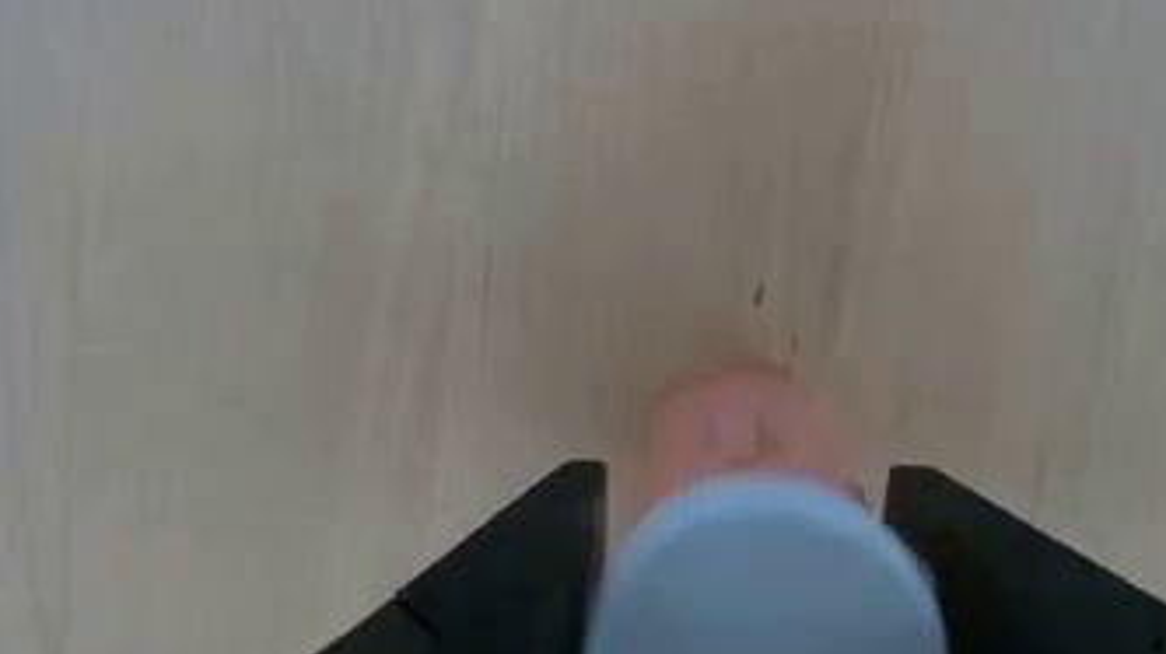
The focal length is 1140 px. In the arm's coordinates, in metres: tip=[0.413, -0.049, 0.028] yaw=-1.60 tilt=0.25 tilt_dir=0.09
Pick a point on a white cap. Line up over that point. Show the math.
White cap: at (765, 652)
Spot straight below the gripper: (751, 522)
Gap right in the image ≈ 0.000 m
Gap up in the image ≈ -0.001 m
Image right, in the arm's axes = (cos(yaw), sin(yaw)) = (cos(-1.60), sin(-1.60)) = (-0.029, -1.000)
Image up, in the arm's axes = (-sin(yaw), cos(yaw)) = (1.000, -0.029)
Move = gap right × image right + gap up × image up = 0.000 × (-0.029, -1.000) + (-0.001) × (1.000, -0.029) = (-0.001, 0.000) m
Goal = tip + move = (0.413, -0.049) + (-0.001, 0.000) = (0.412, -0.049) m
Distance to move = √((-0.001)² + 0.000²) = 0.001 m
Lined up to begin with (within 0.02 m)? 0.001 < 0.02, so yes
